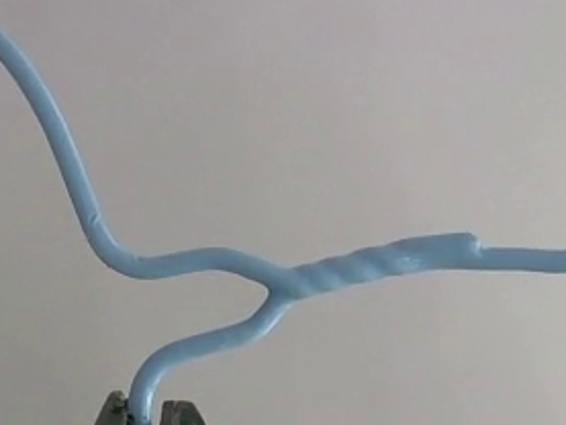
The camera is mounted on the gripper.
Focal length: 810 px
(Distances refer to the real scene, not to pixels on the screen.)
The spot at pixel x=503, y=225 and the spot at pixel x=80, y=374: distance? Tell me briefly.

approx 0.456 m

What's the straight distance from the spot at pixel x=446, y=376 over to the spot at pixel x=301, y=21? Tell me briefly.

Just about 0.390 m.

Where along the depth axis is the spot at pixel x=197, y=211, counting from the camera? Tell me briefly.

About 0.842 m from the camera.

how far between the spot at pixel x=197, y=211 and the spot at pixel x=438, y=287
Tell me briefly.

Around 0.255 m, point to point.

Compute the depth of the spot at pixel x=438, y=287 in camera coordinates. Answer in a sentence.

That's 0.820 m.

